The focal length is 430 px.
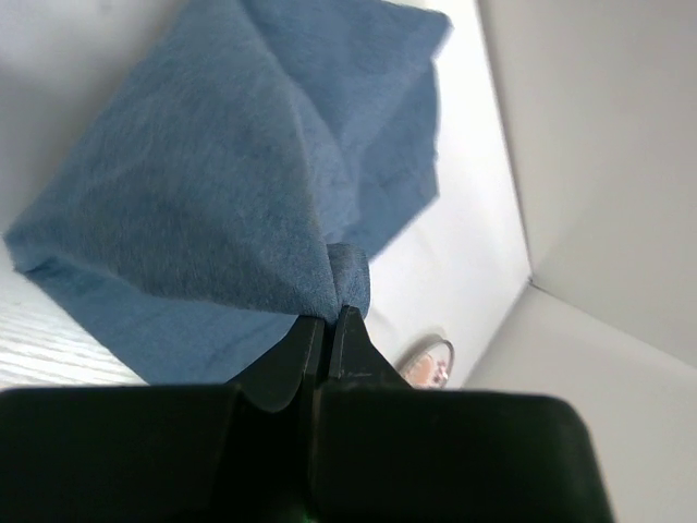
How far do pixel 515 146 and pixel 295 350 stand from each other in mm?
604

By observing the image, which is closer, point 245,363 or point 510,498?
point 510,498

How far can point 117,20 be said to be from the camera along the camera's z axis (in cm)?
22.4

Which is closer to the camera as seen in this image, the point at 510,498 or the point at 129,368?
the point at 510,498

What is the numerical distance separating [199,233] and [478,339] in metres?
0.84

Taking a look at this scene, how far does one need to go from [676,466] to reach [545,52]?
82.2 centimetres

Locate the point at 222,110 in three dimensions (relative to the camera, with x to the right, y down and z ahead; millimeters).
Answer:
(-53, -66, 180)

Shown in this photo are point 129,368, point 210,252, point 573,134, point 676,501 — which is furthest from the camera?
point 676,501

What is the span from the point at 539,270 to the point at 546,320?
5.55 inches

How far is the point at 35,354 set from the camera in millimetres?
265

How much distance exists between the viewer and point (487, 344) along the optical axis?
97.6cm

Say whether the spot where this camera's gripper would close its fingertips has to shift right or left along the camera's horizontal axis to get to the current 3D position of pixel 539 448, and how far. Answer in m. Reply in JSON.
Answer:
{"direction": "right", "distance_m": 0.020}

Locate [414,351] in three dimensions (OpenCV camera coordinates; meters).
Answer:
(0.105, 0.137, 0.683)

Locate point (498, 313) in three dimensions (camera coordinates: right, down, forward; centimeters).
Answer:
(32.9, 10.5, 93.9)

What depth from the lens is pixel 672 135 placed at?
0.42 m

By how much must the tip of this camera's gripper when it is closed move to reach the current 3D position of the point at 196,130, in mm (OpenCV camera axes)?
(-57, -73, 27)

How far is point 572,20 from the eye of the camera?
38.8 cm

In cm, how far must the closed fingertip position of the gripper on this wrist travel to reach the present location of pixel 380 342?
44.9

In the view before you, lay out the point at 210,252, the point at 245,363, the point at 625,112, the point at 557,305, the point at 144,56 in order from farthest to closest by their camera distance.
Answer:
1. the point at 557,305
2. the point at 625,112
3. the point at 245,363
4. the point at 144,56
5. the point at 210,252

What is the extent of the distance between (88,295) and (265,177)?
0.18 meters

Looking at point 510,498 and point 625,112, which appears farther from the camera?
point 625,112

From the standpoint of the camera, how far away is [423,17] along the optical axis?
0.36 meters

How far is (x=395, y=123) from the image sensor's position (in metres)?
0.41

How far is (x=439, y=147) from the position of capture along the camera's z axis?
19.36 inches

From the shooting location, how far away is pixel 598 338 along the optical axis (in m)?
0.96

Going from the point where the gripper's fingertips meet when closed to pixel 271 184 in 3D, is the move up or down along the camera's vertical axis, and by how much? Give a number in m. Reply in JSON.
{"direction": "up", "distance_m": 0.047}

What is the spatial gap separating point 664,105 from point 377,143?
276 mm
